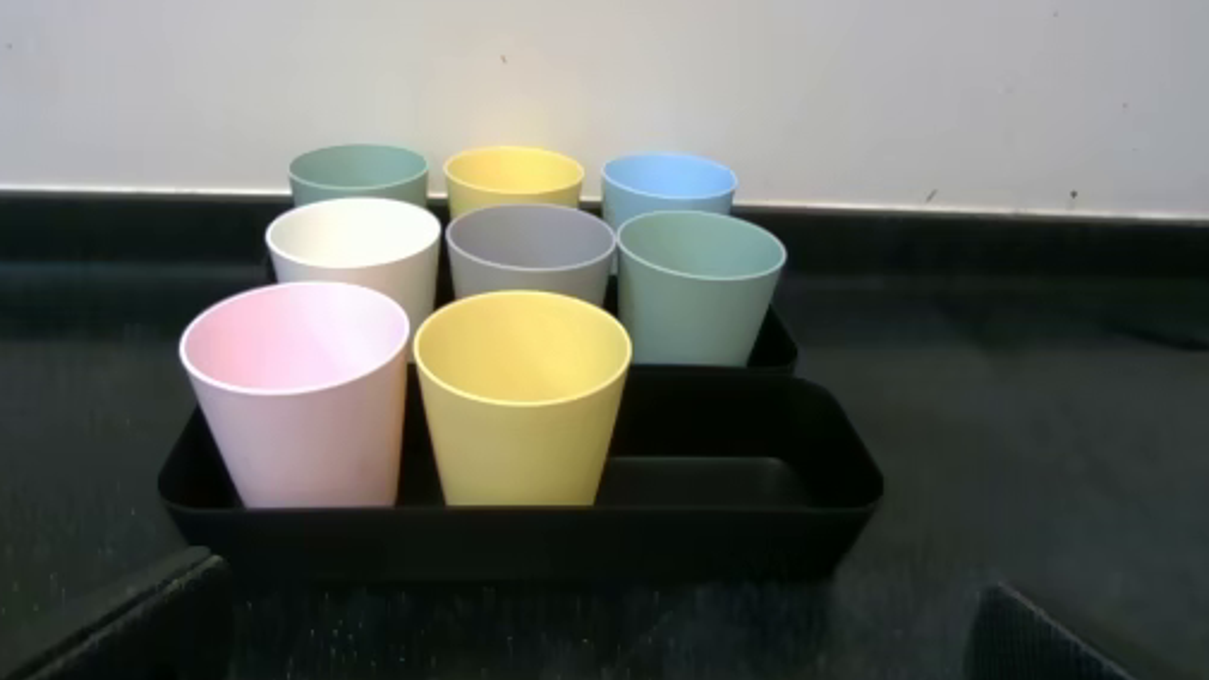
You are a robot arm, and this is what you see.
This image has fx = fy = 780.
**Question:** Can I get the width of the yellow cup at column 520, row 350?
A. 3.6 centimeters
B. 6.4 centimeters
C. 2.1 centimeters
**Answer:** B

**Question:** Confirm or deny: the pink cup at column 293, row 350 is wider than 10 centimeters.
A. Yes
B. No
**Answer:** B

